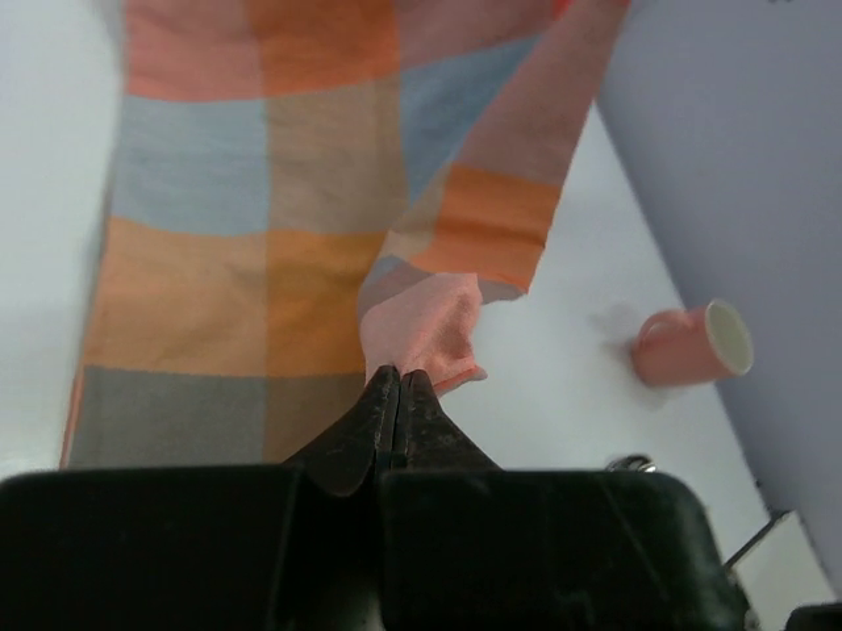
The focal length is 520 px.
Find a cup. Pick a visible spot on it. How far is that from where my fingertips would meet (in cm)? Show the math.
Where the fingertips would meet: at (404, 379), depth ≈ 14.9 cm
Cup: at (700, 345), depth ≈ 52.0 cm
Forward = object depth - fingertip depth = 52.0 - 14.9 = 37.1 cm
Right of the fingertips ≈ 28.7 cm
Down from the fingertips ≈ 0.6 cm
Total distance = √(forward² + right² + down²) = √(37.1² + 28.7² + 0.6²) = 46.9 cm
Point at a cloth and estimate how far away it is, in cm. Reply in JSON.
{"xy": [340, 170], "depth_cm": 40.3}
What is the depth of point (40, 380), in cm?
27.8
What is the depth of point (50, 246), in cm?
30.4
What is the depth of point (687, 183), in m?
0.741
